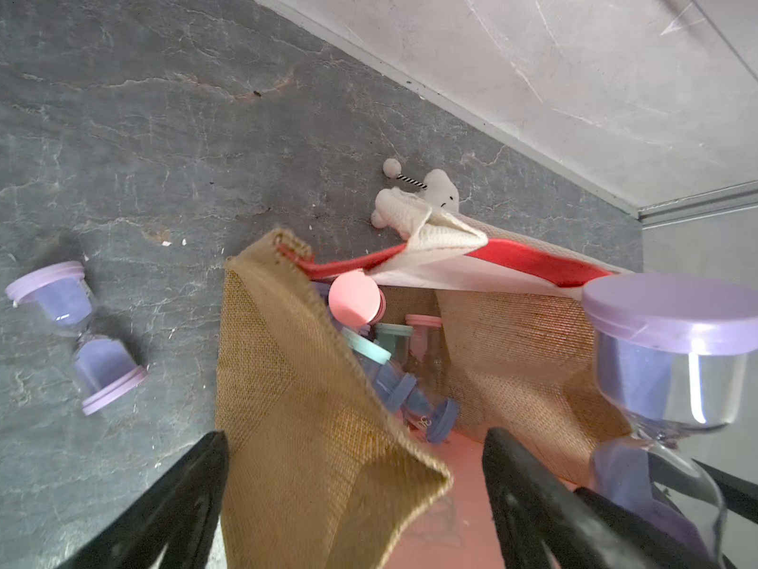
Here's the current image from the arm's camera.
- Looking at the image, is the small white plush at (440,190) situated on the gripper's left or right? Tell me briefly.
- Right, I think.
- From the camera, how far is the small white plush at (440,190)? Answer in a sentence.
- That's 38.2 cm.
